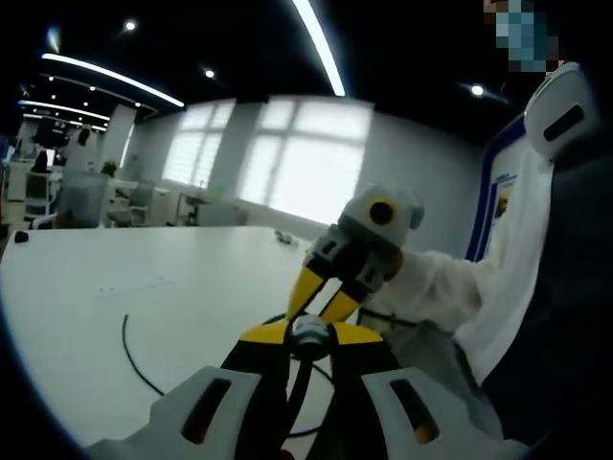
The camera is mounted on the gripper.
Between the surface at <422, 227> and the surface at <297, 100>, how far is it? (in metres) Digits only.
2.42

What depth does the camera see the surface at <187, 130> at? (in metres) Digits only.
3.13

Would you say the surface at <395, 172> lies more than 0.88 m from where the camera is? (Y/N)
Y

